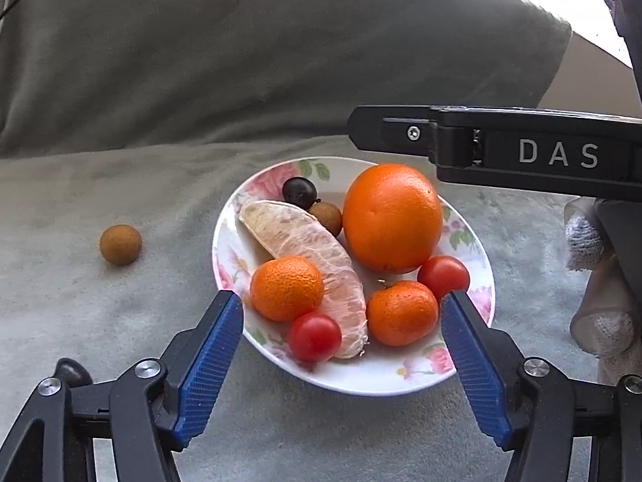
the red cherry tomato at 314,338 grasp width (inches): 1.0
farther one between the grey blanket at 216,46 and the red cherry tomato at 314,338: grey blanket
